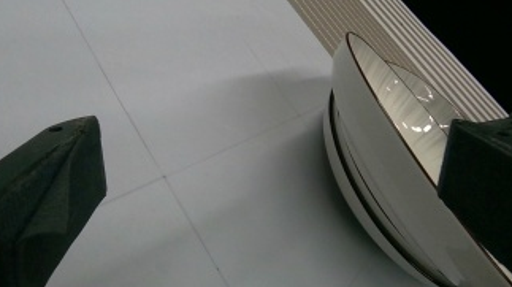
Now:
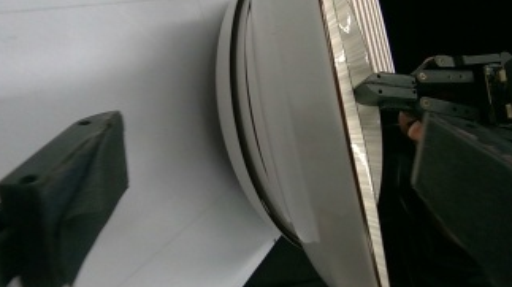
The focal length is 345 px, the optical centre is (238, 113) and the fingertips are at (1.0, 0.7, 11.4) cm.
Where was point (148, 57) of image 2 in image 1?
[280, 166]
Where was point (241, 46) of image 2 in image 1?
[343, 138]
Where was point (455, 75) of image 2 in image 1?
out of view
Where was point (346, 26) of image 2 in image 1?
[431, 95]
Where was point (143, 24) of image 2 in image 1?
[271, 146]
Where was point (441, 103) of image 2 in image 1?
out of view
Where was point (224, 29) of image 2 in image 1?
[326, 131]
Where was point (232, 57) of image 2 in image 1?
[338, 148]
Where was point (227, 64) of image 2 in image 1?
[336, 154]
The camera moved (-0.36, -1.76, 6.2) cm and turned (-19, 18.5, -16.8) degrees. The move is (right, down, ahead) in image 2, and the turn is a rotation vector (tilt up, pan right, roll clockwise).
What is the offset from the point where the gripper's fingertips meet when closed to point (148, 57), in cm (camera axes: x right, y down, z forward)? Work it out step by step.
In image 1: (280, 166)
Lens distortion: small
Without the rotation = (280, 166) rotated by (19, -18.5, 16.8) degrees = (168, 44)
Disparity in x = 168 - 148 = 20 px
Pixels from centre = 168 - 238 = -70 px
Depth = (focal length * move right - pixels from centre * move ahead) / disparity = (345 * (-0.36) - (-70) * 6.2) / 20 = (-124.2 - (-434)) / 20 = 309.8 / 20 = 15.5 cm
Right of the camera = (x - centre x) * depth / focal length = (148 - 238) * 15.5 / 345 = -4.0 cm
Down from the camera = (y - centre y) * depth / focal length = (57 - 113) * 15.5 / 345 = -2.5 cm
Offset = (right, down, depth) - fingertips = (-4.0, -2.5, 15.5) - (1.0, 0.7, 11.4) = (-5.0, -3.2, 4.1) cm
Would the fingertips close on that exact spot? no
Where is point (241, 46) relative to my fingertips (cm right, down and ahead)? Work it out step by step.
In image 1: (343, 138)
Lens distortion: small, but the point shifts too little to triangulate reliably
Depth by eye ~ 14.8 cm
Right of the camera = (x - centre x) * depth / focal length = (241 - 238) * 14.8 / 345 = 0.1 cm
Down from the camera = (y - centre y) * depth / focal length = (46 - 113) * 14.8 / 345 = -2.9 cm
Offset = (right, down, depth) - fingertips = (0.1, -2.9, 14.8) - (1.0, 0.7, 11.4) = (-0.9, -3.6, 3.4) cm
Would the fingertips close on that exact spot? no
